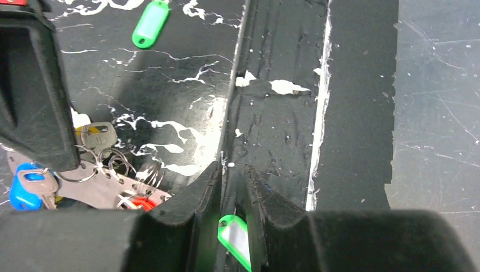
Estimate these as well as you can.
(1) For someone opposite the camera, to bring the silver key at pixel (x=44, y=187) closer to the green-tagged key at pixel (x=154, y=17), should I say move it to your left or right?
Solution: left
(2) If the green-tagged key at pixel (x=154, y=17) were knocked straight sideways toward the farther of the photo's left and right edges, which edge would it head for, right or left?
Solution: right
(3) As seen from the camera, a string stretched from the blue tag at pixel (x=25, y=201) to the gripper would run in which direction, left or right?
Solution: right
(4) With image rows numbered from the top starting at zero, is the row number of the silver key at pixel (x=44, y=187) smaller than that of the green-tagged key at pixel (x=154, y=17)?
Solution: no
